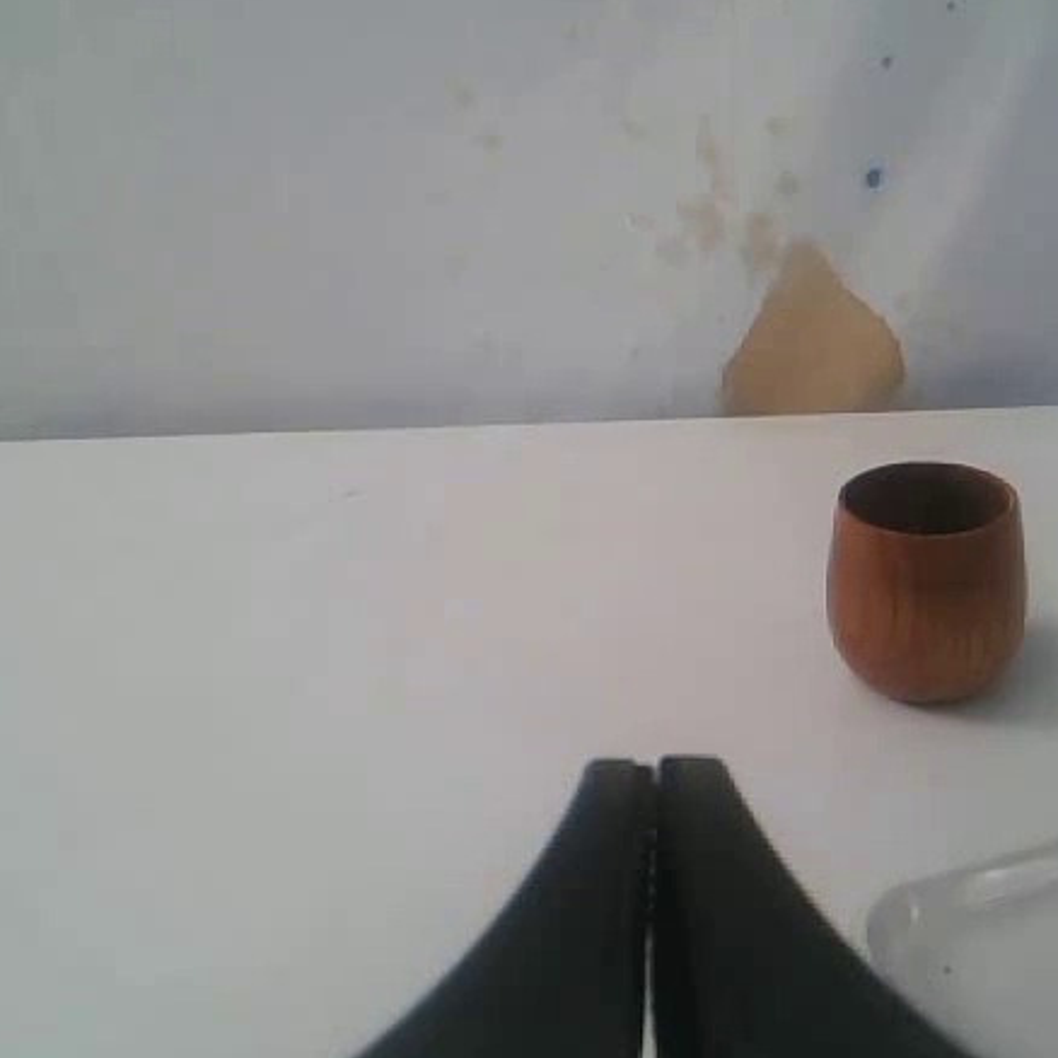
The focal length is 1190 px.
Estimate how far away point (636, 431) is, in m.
0.697
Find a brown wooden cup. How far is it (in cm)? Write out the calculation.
Location: (923, 578)
Endpoints: (926, 462), (926, 701)
Apparent size = 701 - 462 = 239 px
True size: about 9.0 cm
Depth = focal length * true size / apparent size = 1190 * 9.0 / 239 = 44.8 cm
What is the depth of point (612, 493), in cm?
62.3
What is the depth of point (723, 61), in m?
0.605
